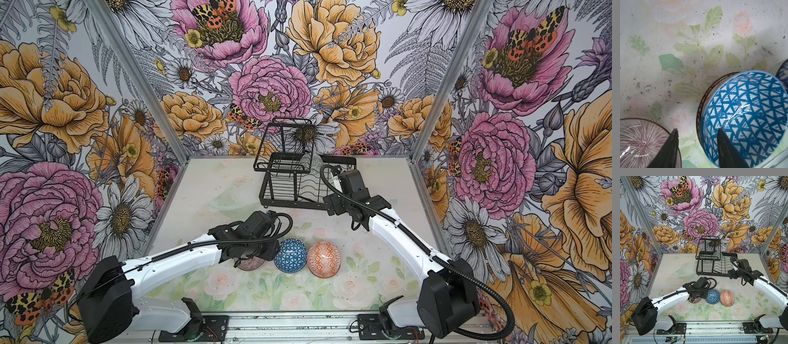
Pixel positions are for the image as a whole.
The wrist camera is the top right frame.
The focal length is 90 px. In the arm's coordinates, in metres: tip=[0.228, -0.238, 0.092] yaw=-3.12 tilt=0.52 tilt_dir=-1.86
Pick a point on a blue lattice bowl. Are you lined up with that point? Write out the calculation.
Blue lattice bowl: pixel (745, 116)
Going straight down, the gripper lands at: (689, 112)
Offset right in the image ≈ 0.090 m
Offset up in the image ≈ -0.003 m
Image right, in the arm's axes = (cos(yaw), sin(yaw)) = (cos(-3.12), sin(-3.12)) = (-1.000, -0.022)
Image up, in the arm's axes = (-sin(yaw), cos(yaw)) = (0.022, -1.000)
Move = offset right * image right + offset up * image up = 0.090 * (-1.000, -0.022) + (-0.003) * (0.022, -1.000) = (-0.090, 0.001) m
New position = tip + move = (0.228, -0.238) + (-0.090, 0.001) = (0.138, -0.237) m
Length of the move = sqrt((-0.090)^2 + 0.001^2) = 0.090 m
Lined up (within 0.02 m)? 0.090 >= 0.02, so no
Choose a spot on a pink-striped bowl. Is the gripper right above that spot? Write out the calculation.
Pink-striped bowl: pixel (622, 145)
Going straight down, the gripper lands at: (689, 112)
Offset right in the image ≈ -0.100 m
Offset up in the image ≈ -0.036 m
Image right, in the arm's axes = (cos(yaw), sin(yaw)) = (cos(-3.12), sin(-3.12)) = (-1.000, -0.022)
Image up, in the arm's axes = (-sin(yaw), cos(yaw)) = (0.022, -1.000)
Move = offset right * image right + offset up * image up = -0.100 * (-1.000, -0.022) + (-0.036) * (0.022, -1.000) = (0.099, 0.038) m
New position = tip + move = (0.228, -0.238) + (0.099, 0.038) = (0.327, -0.200) m
Length of the move = sqrt(0.099^2 + 0.038^2) = 0.106 m
Lined up (within 0.02 m)? 0.106 >= 0.02, so no
